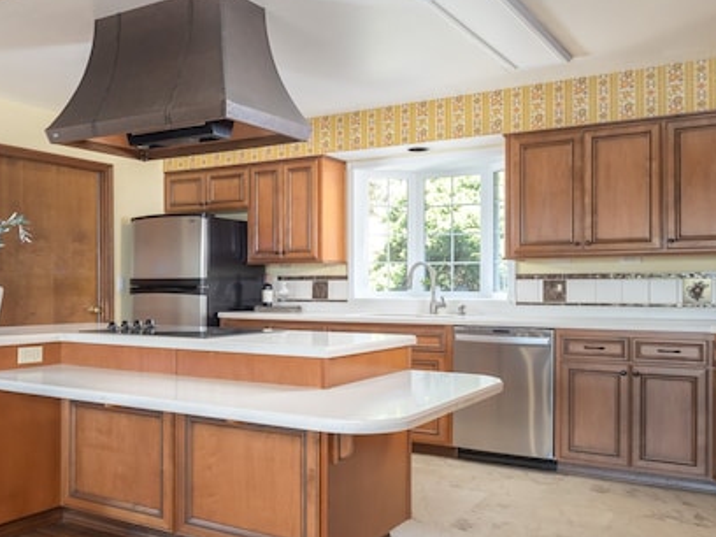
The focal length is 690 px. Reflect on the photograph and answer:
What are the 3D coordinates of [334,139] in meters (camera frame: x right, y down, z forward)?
(-0.19, -1.00, 5.34)

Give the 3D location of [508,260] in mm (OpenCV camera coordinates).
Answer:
(1023, -52, 4717)

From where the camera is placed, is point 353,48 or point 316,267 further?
point 316,267

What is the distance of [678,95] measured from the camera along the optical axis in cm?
413

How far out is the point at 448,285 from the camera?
5.19 meters

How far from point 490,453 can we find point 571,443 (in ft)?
1.64

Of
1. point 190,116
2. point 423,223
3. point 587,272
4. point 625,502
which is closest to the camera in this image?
point 190,116

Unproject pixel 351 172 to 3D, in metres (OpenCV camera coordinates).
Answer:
(-0.05, -0.77, 5.54)

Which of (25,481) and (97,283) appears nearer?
(25,481)

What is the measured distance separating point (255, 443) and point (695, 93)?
3.29m

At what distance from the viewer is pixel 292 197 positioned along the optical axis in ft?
17.5

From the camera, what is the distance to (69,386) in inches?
99.3

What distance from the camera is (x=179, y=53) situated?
303 centimetres

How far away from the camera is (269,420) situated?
204 cm

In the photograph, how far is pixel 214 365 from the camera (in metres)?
2.79

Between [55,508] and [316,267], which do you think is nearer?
[55,508]

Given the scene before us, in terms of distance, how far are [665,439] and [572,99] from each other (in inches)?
84.3

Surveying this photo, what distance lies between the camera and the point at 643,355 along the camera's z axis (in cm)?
380

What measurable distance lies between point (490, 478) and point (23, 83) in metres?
3.80

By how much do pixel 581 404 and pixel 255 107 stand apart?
2503mm

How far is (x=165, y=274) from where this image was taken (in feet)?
17.5

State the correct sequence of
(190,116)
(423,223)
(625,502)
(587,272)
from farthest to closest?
1. (423,223)
2. (587,272)
3. (625,502)
4. (190,116)

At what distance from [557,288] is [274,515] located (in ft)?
9.32
